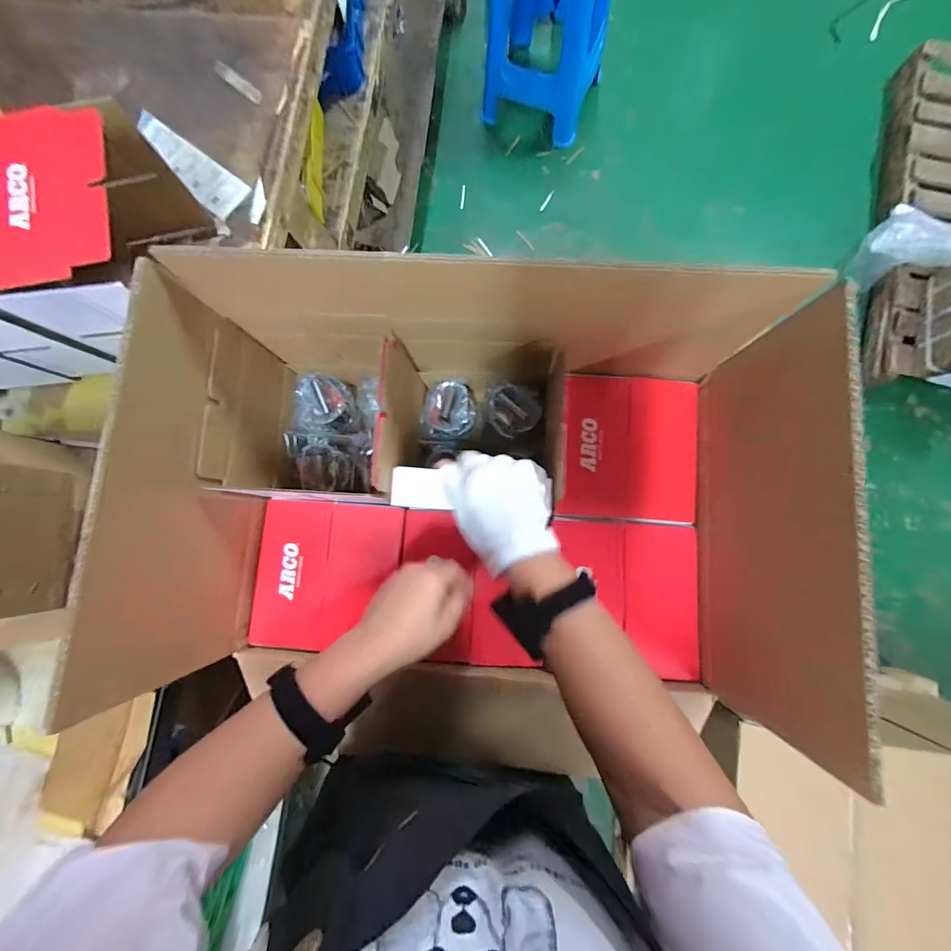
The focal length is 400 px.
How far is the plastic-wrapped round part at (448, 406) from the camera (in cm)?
56.2
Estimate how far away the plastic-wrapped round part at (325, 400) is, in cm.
56.3
